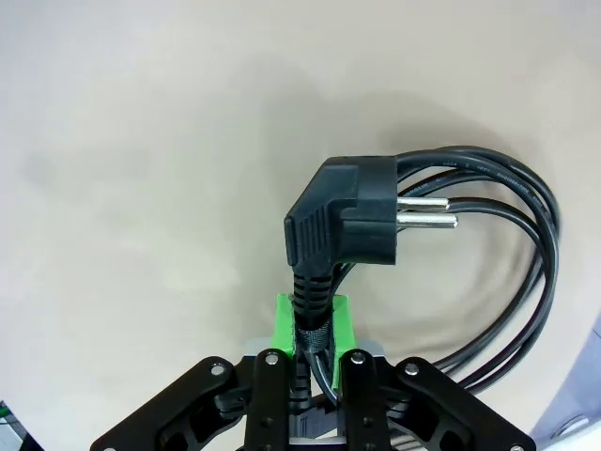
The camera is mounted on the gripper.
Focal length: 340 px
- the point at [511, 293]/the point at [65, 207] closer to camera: the point at [65, 207]
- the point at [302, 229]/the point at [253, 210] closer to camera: the point at [302, 229]
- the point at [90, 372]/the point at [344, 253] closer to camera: the point at [344, 253]
